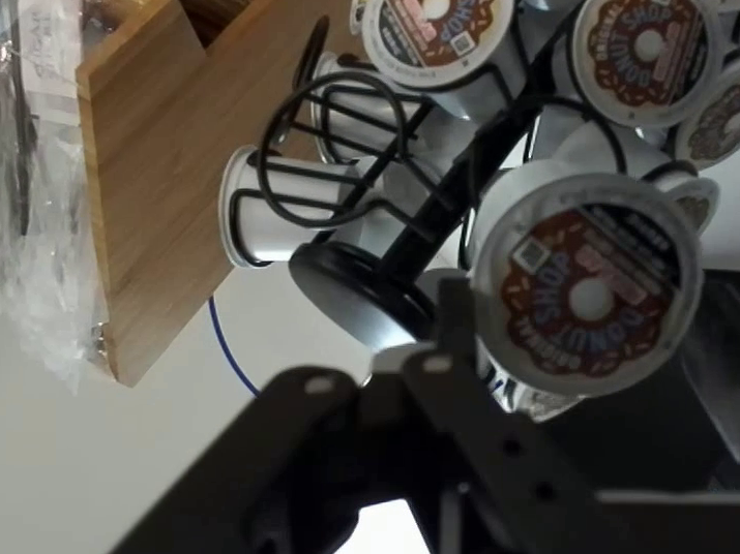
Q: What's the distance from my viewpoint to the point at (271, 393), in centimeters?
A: 11.7 cm or so.
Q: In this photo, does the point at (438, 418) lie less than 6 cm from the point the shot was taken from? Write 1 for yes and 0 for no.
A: 0
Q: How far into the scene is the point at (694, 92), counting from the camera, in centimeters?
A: About 23.4 cm from the camera.
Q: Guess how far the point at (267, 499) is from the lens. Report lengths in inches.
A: Its depth is about 3.7 in.
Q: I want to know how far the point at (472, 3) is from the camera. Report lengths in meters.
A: The point at (472, 3) sits about 0.228 m away.
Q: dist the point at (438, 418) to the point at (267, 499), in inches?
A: The distance is about 1.0 in.
